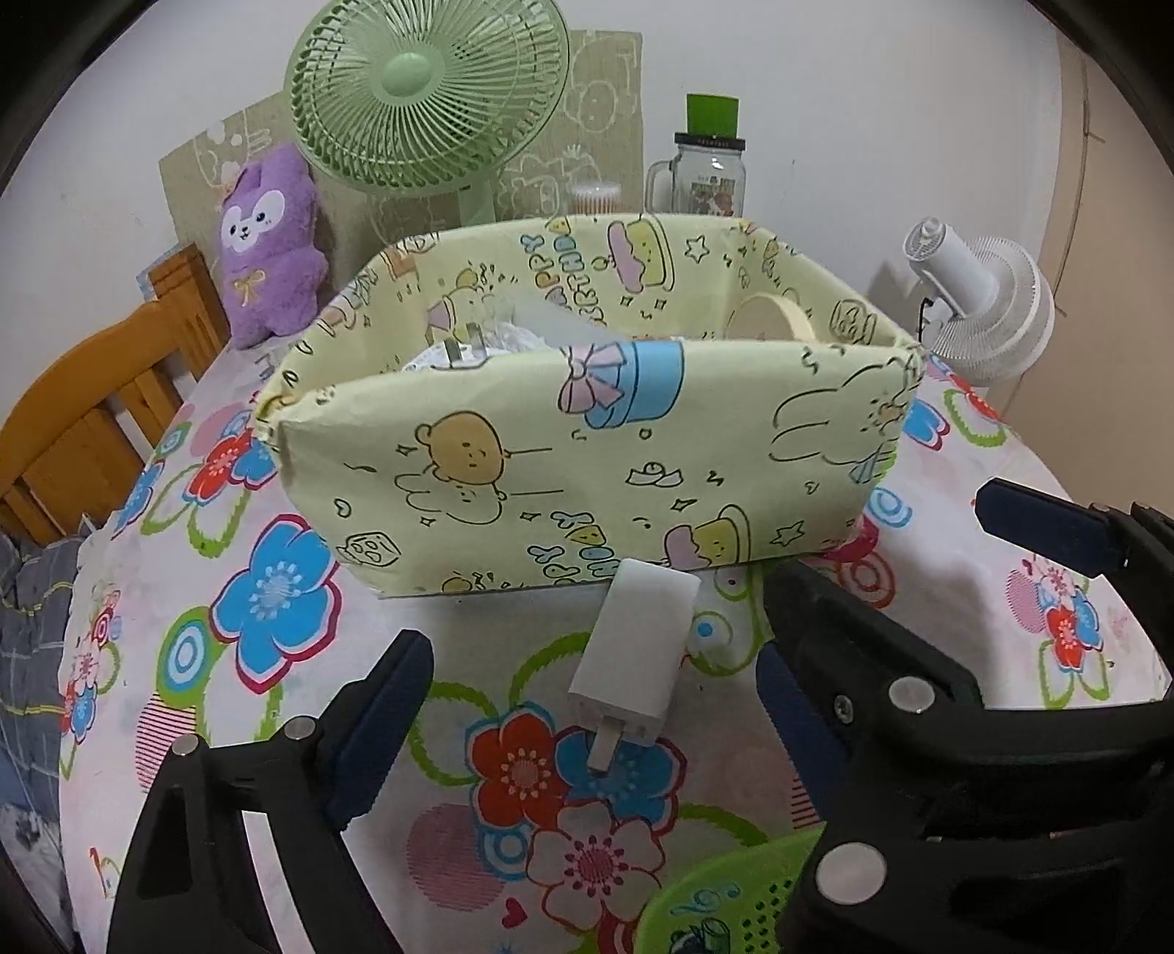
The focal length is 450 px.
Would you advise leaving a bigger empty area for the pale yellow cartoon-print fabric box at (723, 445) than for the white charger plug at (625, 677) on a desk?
Yes

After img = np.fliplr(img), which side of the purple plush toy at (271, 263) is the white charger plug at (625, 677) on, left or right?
Left

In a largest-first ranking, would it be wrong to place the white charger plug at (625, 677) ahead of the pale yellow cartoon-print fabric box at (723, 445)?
Yes

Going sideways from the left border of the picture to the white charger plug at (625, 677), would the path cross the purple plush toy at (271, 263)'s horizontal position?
Yes

